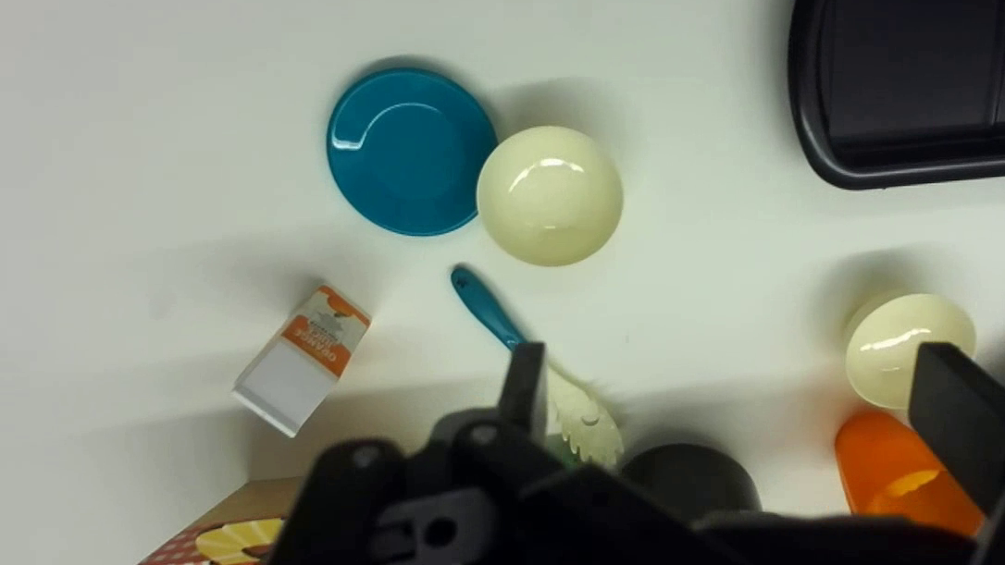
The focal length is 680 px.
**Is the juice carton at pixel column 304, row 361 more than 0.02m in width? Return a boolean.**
true

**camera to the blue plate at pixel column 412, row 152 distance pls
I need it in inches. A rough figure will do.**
I'd estimate 16in.

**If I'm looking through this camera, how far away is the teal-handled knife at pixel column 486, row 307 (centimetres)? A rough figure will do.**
Maybe 43cm.

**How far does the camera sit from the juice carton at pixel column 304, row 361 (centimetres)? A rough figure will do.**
Looks like 37cm.

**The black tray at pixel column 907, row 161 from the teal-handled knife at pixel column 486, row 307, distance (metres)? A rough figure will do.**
They're about 0.27m apart.

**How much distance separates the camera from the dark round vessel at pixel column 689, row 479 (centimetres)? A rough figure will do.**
It's 44cm away.

